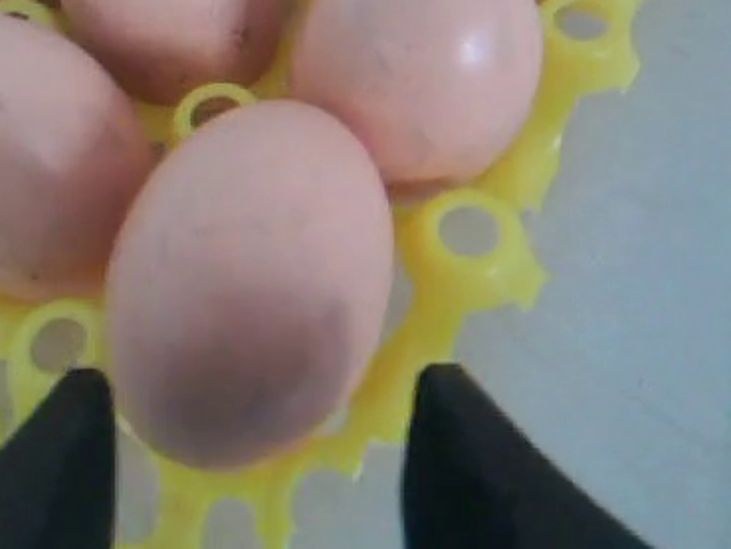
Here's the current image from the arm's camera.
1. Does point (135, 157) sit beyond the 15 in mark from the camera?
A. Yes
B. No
B
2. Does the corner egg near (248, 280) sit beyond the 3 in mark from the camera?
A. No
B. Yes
B
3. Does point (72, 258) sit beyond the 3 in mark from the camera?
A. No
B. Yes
B
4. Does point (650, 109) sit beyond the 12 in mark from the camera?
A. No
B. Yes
A
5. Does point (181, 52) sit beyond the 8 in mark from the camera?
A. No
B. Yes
A
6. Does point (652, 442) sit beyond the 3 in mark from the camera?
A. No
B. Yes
B
